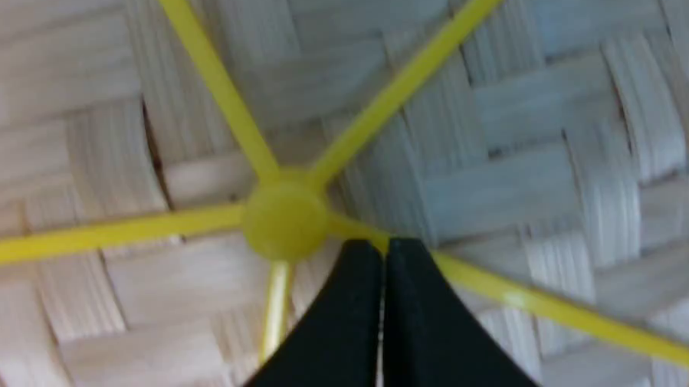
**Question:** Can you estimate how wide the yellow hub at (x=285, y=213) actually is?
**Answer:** 1.4 cm

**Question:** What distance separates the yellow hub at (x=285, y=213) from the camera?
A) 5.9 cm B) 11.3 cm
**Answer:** B

